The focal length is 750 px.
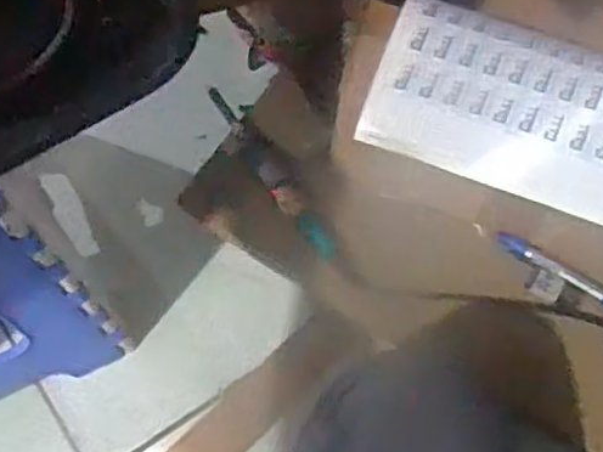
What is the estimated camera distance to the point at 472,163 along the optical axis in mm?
432

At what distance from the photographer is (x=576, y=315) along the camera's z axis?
0.571m

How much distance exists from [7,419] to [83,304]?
141 millimetres

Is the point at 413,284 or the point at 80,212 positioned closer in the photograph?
the point at 413,284

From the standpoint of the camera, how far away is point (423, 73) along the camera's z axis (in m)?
0.445

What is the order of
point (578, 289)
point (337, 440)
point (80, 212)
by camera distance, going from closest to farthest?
1. point (337, 440)
2. point (578, 289)
3. point (80, 212)

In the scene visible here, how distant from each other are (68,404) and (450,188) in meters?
0.358

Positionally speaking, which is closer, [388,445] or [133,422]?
[388,445]

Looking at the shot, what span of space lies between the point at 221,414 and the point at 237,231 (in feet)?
0.497

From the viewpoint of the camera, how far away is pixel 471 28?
0.446 meters

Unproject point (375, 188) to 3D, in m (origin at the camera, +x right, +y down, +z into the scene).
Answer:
(0.058, -0.029, 0.597)

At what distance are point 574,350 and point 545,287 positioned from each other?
0.052 metres

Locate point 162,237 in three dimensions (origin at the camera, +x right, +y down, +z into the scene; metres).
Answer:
(-0.130, 0.011, 0.702)

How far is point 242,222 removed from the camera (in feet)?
1.955

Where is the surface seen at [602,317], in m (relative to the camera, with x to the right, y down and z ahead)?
(0.226, 0.069, 0.571)

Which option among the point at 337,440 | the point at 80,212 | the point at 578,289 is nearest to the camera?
the point at 337,440

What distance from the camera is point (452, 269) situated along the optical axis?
59.3 cm

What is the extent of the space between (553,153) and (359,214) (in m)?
0.195

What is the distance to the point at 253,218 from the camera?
23.45 inches

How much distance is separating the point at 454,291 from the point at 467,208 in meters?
0.066

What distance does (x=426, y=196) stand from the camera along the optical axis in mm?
596

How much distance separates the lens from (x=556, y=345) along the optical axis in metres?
0.564

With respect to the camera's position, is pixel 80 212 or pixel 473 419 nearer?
pixel 473 419
